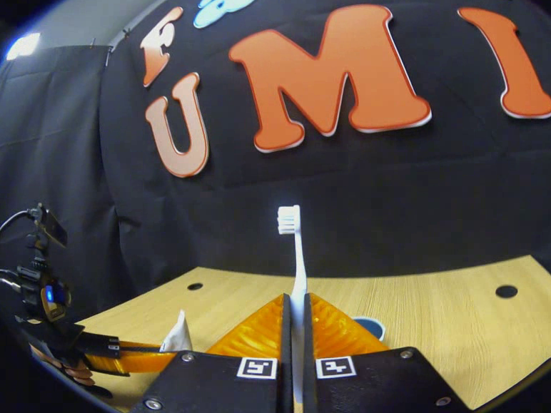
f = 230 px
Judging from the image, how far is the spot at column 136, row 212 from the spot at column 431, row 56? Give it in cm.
95 cm
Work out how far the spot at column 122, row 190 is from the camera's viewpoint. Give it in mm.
674 mm
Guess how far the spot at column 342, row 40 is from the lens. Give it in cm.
32 cm
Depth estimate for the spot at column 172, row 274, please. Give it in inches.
30 in
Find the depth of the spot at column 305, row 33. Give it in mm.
343 mm
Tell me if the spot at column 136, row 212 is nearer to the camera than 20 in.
Nope
